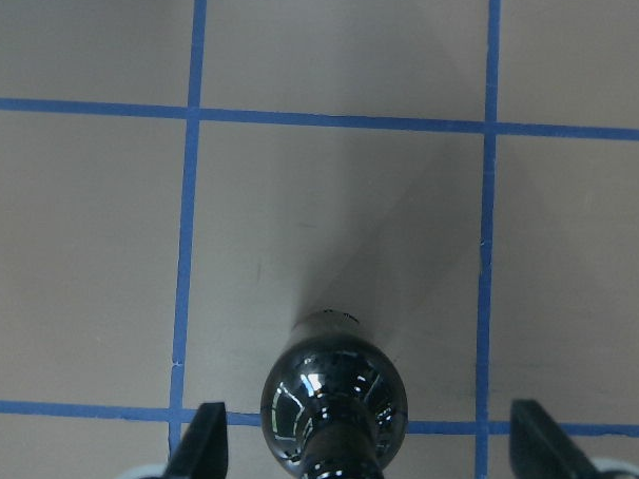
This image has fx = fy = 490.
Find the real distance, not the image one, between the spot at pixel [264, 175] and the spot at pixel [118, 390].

8.1 inches

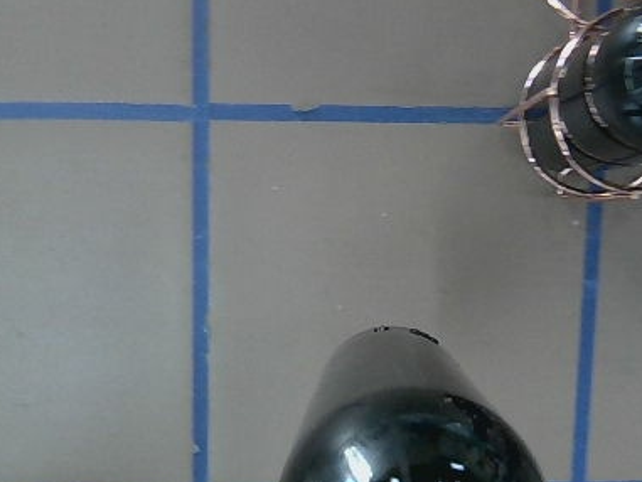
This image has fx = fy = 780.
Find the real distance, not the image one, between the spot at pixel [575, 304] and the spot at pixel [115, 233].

11.4 inches

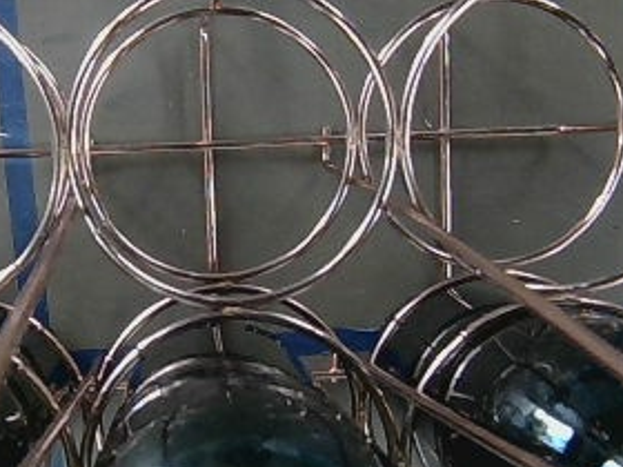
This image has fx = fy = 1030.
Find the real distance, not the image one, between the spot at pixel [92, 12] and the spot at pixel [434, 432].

7.8 inches

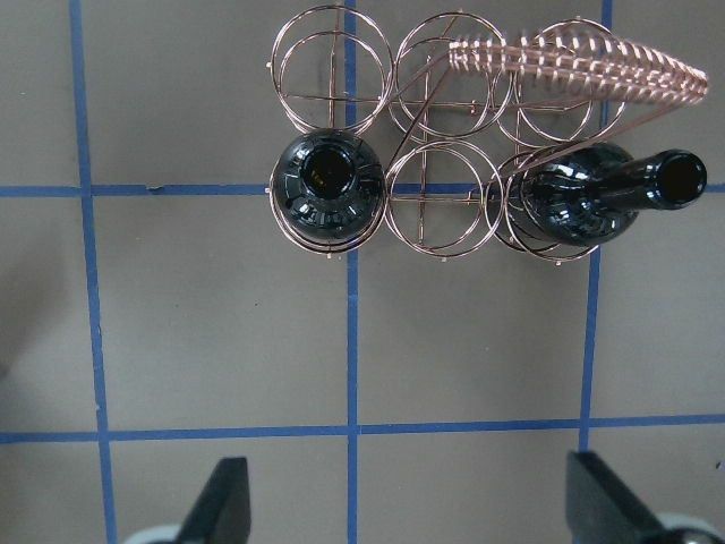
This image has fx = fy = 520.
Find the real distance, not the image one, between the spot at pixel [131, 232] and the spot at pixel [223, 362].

5.9 inches

